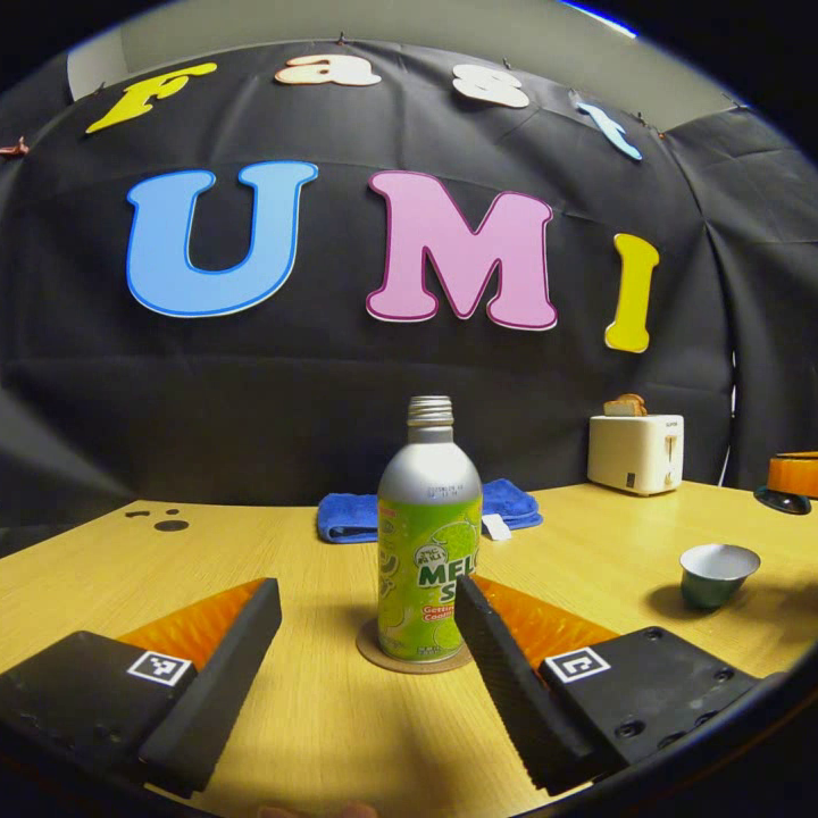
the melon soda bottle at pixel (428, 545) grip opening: 5 centimeters
